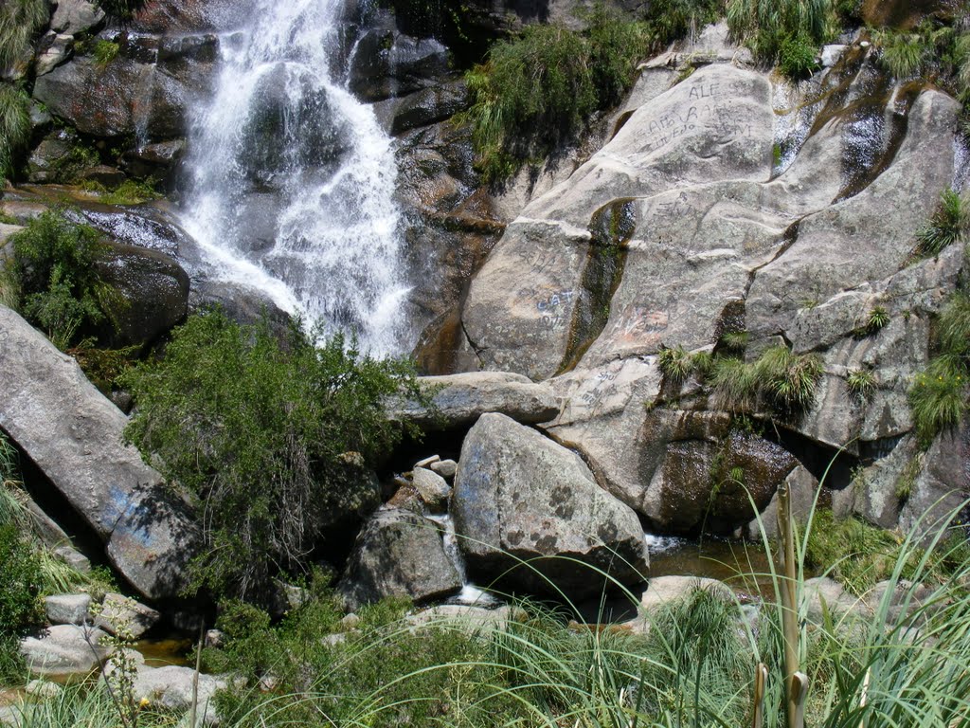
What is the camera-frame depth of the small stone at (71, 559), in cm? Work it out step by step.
Opposite edges: (56, 546), (90, 570)
Physical size across the view ≈ 37.3 cm
Apparent size = √((90 − 56)² + (570 − 546)²) = 42 px
Focal length ≈ 850 px
Depth = focal length × physical size / apparent size = 850 × 37.3 / 42 = 754.9 cm
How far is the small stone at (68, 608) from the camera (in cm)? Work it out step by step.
Opposite edges: (44, 607), (91, 604)
Physical size across the view ≈ 38.4 cm
Apparent size = √((91 − 44)² + (607 − 604)²) = 47 px
Depth = focal length × physical size / apparent size = 850 × 38.4 / 47 = 694.5 cm
